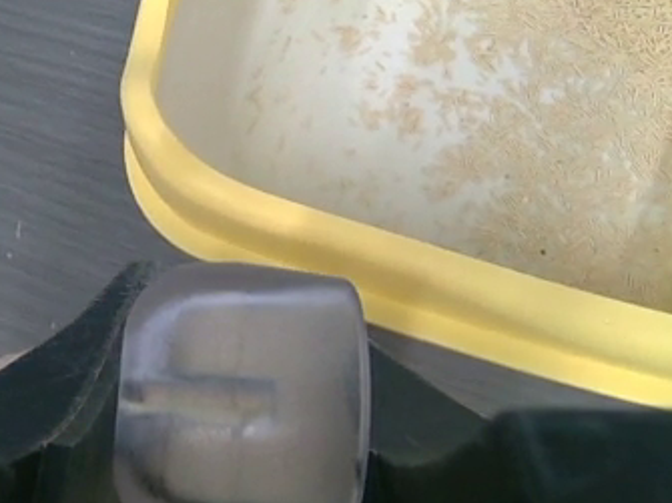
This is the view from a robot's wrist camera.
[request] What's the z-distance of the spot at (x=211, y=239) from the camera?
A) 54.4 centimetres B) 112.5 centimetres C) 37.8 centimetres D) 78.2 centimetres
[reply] C)
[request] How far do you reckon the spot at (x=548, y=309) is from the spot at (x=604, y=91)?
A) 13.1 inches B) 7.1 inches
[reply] B)
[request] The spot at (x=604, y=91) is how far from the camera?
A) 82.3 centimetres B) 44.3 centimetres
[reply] B)
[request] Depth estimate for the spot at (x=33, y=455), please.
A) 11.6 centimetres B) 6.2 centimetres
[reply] B)
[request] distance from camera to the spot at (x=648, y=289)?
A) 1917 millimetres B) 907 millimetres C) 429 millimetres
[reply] C)
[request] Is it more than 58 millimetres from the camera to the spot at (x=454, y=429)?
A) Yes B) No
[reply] A)
